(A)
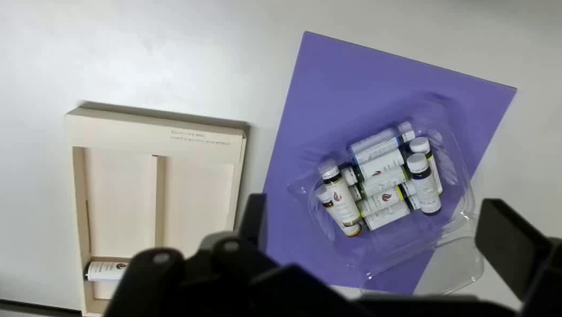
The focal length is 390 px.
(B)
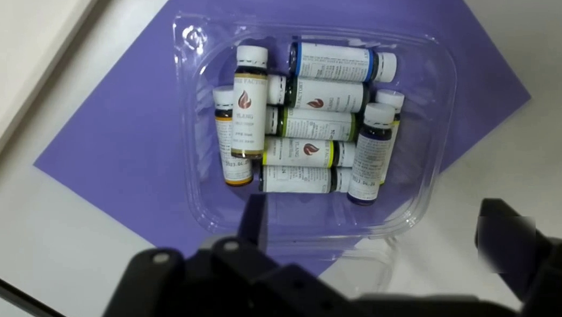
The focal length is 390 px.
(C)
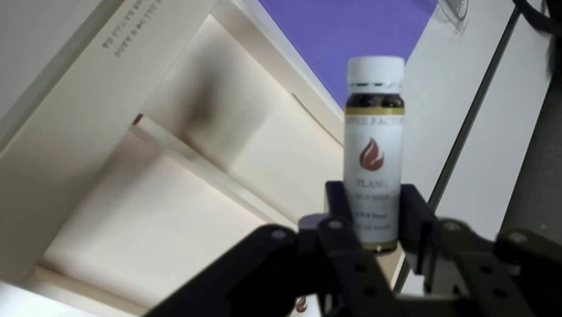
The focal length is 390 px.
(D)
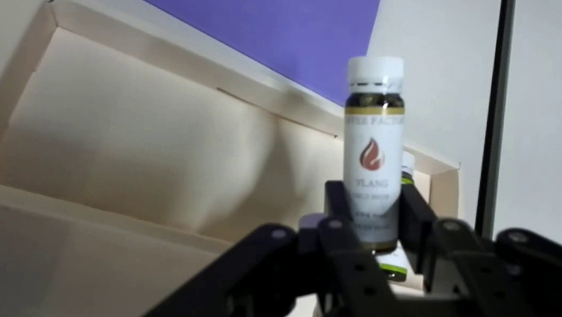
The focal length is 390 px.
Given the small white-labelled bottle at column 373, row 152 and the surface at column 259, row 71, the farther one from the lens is the surface at column 259, row 71.
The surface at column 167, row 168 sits 20.4 centimeters from the camera.
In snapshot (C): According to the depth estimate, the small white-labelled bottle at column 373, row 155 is 14.9 centimeters from the camera.
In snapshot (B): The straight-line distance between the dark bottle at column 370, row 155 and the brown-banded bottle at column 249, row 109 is 9.5 centimeters.
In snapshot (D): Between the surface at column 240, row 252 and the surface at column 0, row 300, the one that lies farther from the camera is the surface at column 0, row 300.
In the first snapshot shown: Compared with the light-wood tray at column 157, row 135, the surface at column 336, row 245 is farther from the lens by 11.5 centimeters.
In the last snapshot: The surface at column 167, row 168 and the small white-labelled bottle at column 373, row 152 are 10.9 centimeters apart.
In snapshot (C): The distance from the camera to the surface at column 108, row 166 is 21.5 centimeters.
